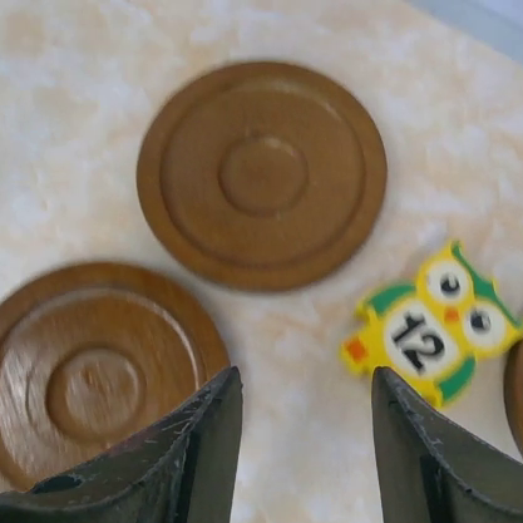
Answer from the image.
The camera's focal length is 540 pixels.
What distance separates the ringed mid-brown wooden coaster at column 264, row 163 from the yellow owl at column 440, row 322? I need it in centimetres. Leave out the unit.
10.6

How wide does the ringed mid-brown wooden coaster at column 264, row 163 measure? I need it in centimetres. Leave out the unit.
11.0

